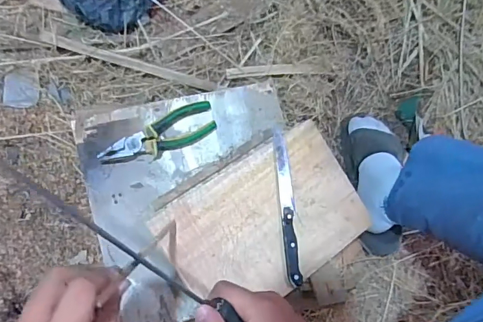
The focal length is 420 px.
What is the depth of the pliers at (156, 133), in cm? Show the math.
Edges: (97, 157), (211, 111)
Actual size across the view ≈ 17.5 cm
Apparent size = √((211 - 97)² + (157 - 111)²) = 123 px
Distance = focal length · actual size / apparent size = 420 · 17.5 / 123 = 59.8 cm
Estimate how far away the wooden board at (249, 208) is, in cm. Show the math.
Edges: (178, 276), (347, 176)
Actual size across the view ≈ 27.9 cm
Apparent size = √((347 - 178)² + (276 - 176)²) = 196 px
Distance = focal length · actual size / apparent size = 420 · 27.9 / 196 = 59.8 cm
